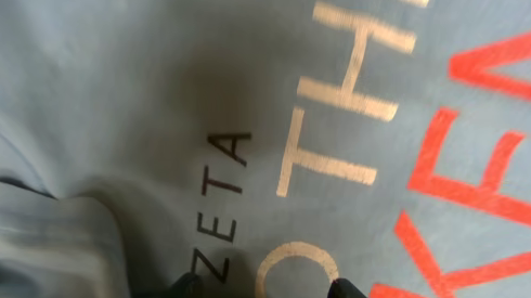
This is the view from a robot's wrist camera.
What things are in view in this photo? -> Grey fabric printed with black, tan and red letters, with dark gripper tips at the bottom edge.
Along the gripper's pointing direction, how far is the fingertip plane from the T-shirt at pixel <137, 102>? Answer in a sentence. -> Looking down the gripper's axis, the fingertips are behind the T-shirt at pixel <137, 102> by 4.4 centimetres.
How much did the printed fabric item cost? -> The photo can't tell.
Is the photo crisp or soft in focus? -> It is rather soft and slightly blurry, though the large letters are still readable.
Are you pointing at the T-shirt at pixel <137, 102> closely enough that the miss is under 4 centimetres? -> No
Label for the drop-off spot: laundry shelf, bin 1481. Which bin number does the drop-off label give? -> The label gives bin 1481.
